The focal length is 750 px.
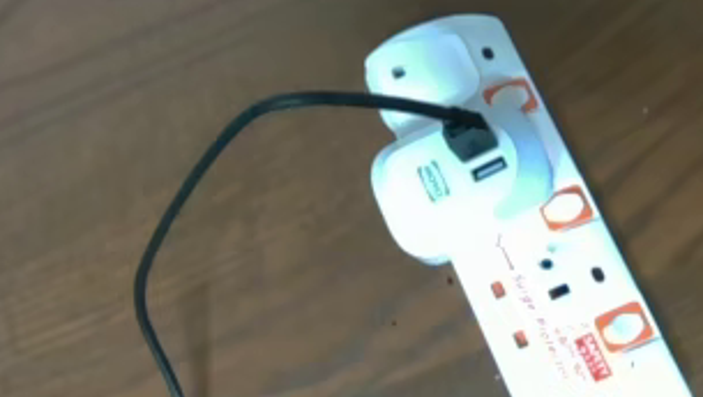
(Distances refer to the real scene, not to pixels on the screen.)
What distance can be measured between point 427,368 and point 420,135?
0.355 ft

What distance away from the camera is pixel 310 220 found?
36.9 cm

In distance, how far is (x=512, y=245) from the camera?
31.2 cm

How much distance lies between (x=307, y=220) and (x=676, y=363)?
7.11 inches

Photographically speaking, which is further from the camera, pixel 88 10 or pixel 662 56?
pixel 88 10

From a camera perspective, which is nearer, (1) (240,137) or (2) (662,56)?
(2) (662,56)

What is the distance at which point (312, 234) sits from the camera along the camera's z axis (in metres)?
0.367

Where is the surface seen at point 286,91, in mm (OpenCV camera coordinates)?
(-32, -55, 388)

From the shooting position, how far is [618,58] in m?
0.349

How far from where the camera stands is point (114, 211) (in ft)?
1.306

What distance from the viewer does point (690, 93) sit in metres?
0.336

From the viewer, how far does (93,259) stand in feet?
1.294

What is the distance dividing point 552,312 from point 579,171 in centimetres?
7.4

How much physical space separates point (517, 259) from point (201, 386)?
16.4 cm

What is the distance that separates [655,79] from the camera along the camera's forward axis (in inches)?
13.46

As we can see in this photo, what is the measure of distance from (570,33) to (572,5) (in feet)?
0.048

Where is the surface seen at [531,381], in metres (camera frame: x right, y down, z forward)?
(0.074, 0.075, 0.299)

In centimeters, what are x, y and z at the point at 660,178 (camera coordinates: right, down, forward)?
(14.0, -0.9, 33.0)

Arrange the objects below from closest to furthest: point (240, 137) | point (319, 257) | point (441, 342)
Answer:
point (441, 342), point (319, 257), point (240, 137)

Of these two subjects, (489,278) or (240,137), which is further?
(240,137)

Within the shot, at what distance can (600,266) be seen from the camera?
30.5cm

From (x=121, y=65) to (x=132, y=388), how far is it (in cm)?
17.4

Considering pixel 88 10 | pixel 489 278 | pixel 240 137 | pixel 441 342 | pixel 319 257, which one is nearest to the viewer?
pixel 489 278
